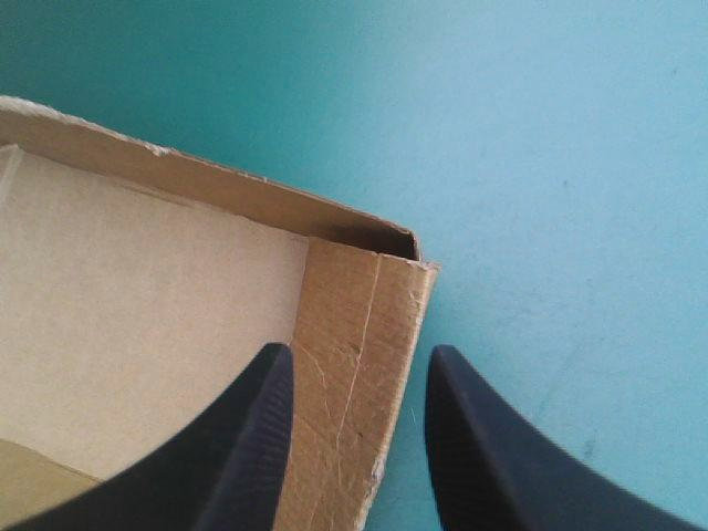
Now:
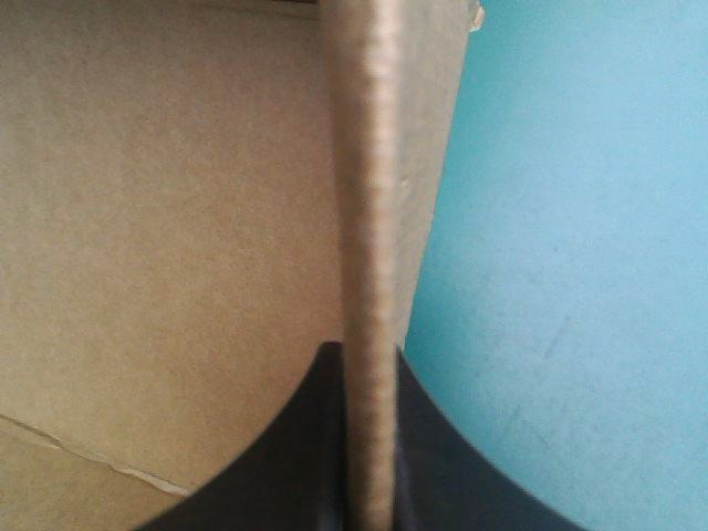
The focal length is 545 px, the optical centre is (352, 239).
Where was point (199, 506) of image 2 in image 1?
on the gripper
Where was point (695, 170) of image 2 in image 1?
[369, 105]
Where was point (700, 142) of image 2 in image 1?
[372, 78]
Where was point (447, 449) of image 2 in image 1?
on the gripper
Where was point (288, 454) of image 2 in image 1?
on the gripper
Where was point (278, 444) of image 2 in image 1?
on the gripper
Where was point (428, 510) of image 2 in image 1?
on the gripper
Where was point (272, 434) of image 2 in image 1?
on the gripper
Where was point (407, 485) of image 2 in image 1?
on the gripper
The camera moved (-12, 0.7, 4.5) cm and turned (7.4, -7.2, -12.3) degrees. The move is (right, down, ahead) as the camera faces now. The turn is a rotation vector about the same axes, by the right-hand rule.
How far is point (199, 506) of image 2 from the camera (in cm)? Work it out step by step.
Same point in image 1: it moves with the camera, so can't triangulate
Depth ~ 6.3 cm
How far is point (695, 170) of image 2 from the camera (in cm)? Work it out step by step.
Same point in image 1: (369, 105)
Lens distortion: small
Without the rotation = (369, 105) rotated by (-7.4, 7.2, 12.3) degrees = (457, 190)
Parallax in x = 457 - 695 = -238 px
Pixels from centre = 457 - 352 = 105 px
Depth = (focal length * move right - pixels from centre * move ahead) / parallax = (545 * (-12) - 105 * 4.5) / (-238) = (-6540 - 472.5) / (-238) = -7012.5 / (-238) = 29.5 cm
